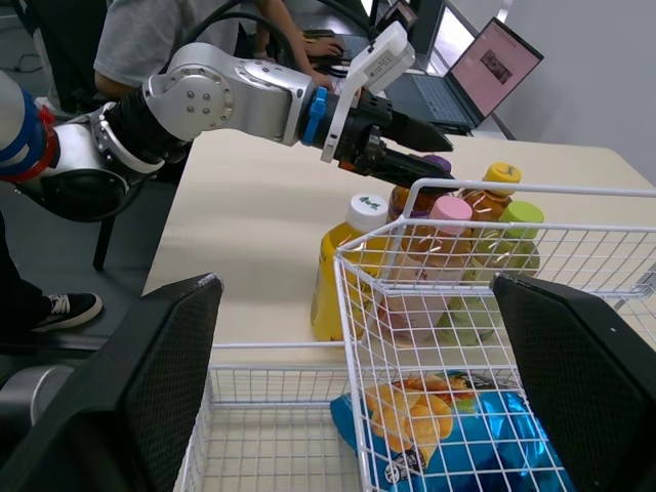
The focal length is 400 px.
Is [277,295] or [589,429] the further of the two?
[277,295]

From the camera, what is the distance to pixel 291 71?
1.115ft

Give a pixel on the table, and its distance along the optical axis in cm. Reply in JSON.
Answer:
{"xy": [256, 237], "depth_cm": 48.5}

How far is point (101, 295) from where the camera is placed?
1.241m

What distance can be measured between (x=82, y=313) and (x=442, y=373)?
1165mm

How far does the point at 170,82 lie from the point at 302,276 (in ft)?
0.760

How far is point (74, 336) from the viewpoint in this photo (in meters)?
1.126

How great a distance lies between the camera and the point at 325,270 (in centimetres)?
32.8

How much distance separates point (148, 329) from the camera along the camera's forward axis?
0.221ft

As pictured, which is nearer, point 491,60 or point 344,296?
point 344,296

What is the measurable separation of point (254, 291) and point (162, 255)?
113 mm

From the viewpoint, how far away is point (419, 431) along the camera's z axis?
0.811 ft

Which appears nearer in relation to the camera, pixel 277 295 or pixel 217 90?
pixel 217 90

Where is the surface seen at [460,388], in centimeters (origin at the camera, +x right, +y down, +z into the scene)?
(9.0, 9.5, 26.7)

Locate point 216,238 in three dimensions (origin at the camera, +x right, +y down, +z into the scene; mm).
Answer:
(-131, -11, 477)

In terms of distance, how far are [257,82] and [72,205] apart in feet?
0.642

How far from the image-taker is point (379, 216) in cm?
30.0

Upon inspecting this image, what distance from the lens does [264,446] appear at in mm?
316
